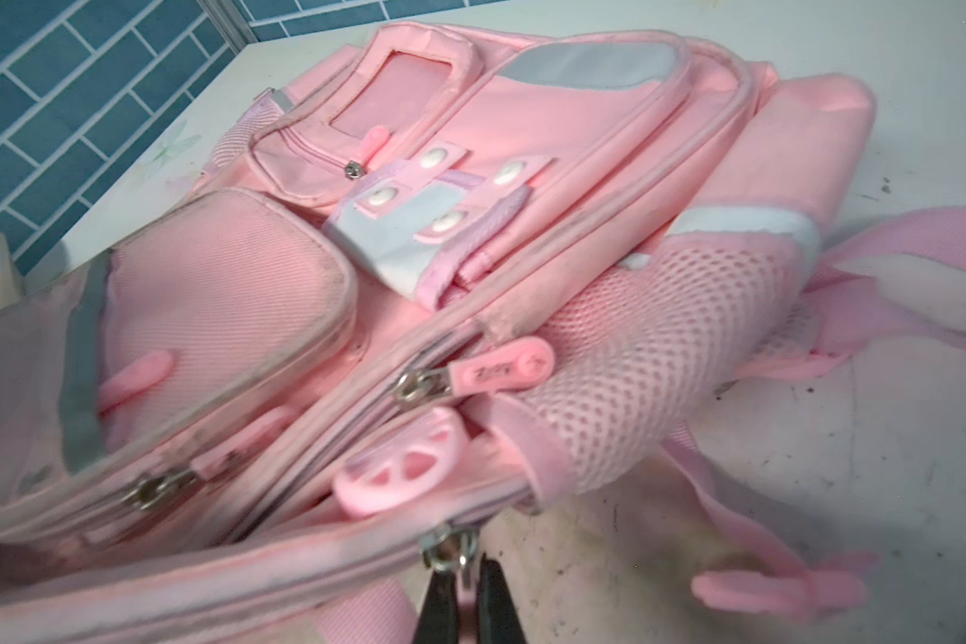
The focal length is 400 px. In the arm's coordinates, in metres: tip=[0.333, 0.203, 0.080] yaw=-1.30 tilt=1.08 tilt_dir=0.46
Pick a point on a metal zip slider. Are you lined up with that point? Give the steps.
Metal zip slider: pixel (518, 364)
Going straight down, the gripper lands at: (521, 600)
Error right in the picture: about 0.024 m
Error up in the picture: about 0.037 m
Picture right, in the arm's axes = (cos(yaw), sin(yaw)) = (cos(-1.30), sin(-1.30)) = (0.267, -0.964)
Picture up, in the arm's axes = (-sin(yaw), cos(yaw)) = (0.964, 0.267)
Move = error right * picture right + error up * picture up = 0.024 * (0.267, -0.964) + 0.037 * (0.964, 0.267) = (0.042, -0.013) m
Target = tip + move = (0.333, 0.203) + (0.042, -0.013) = (0.375, 0.190) m
Distance to move = sqrt(0.042^2 + (-0.013)^2) = 0.044 m
Lined up (within 0.02 m)? 0.044 >= 0.02, so no
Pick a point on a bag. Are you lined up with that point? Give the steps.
Bag: pixel (490, 240)
Going straight down, the gripper lands at: (521, 600)
Error right in the picture: about 0.017 m (measured parallel to the ground, though from here the point appears left of the landing spot)
Error up in the picture: about 0.081 m
Picture right, in the arm's axes = (cos(yaw), sin(yaw)) = (cos(-1.30), sin(-1.30)) = (0.267, -0.964)
Picture up, in the arm's axes = (-sin(yaw), cos(yaw)) = (0.964, 0.267)
Move = error right * picture right + error up * picture up = 0.017 * (0.267, -0.964) + 0.081 * (0.964, 0.267) = (0.083, 0.005) m
Target = tip + move = (0.333, 0.203) + (0.083, 0.005) = (0.416, 0.208) m
Distance to move = sqrt(0.083^2 + 0.005^2) = 0.083 m
Lined up (within 0.02 m)? 0.083 >= 0.02, so no
